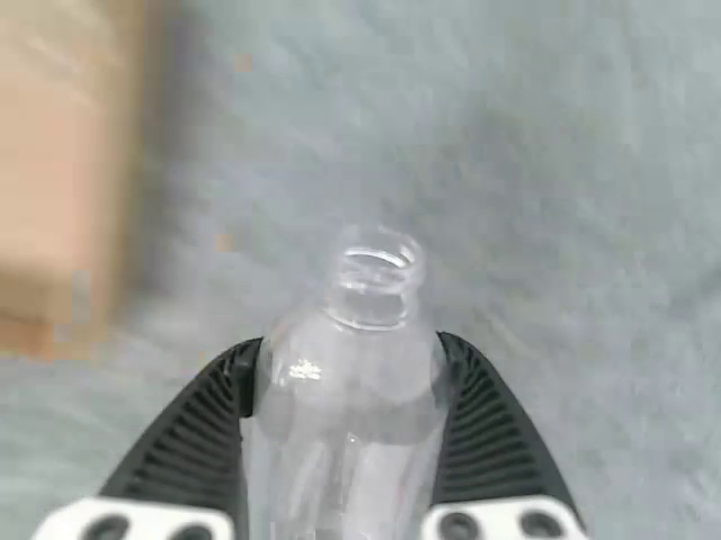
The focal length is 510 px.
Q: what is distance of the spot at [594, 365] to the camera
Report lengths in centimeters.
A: Roughly 27.3cm.
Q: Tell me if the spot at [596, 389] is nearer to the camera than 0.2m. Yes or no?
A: No
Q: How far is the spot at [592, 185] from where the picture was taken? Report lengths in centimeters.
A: Close to 26.4cm.
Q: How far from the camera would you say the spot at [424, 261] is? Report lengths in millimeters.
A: It's about 254mm away.
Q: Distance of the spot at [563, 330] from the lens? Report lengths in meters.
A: 0.269m or so.
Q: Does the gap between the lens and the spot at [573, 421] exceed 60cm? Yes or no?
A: No
